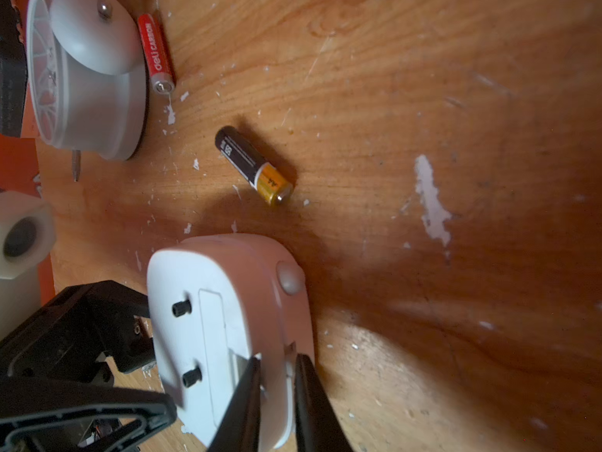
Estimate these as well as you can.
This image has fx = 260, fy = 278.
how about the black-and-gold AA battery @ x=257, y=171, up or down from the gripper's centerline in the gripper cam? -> It has to go up to point at the black-and-gold AA battery @ x=257, y=171.
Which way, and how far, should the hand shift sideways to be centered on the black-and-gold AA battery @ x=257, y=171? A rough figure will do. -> I'd say 0.01m left.
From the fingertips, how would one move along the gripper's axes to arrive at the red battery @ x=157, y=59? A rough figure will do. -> 0.08m left, 0.10m up and 0.13m forward to get there.
